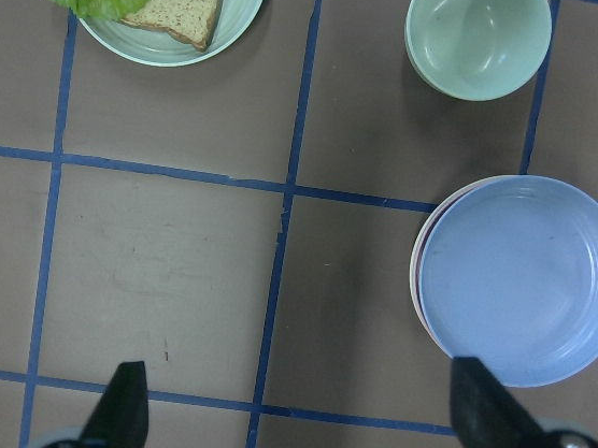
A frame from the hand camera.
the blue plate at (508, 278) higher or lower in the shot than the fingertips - Higher.
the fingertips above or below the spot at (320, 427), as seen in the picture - Above.
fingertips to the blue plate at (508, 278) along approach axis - 36.0 cm.
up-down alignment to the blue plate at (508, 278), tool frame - Down by 7.3 cm.
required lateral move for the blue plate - Right.
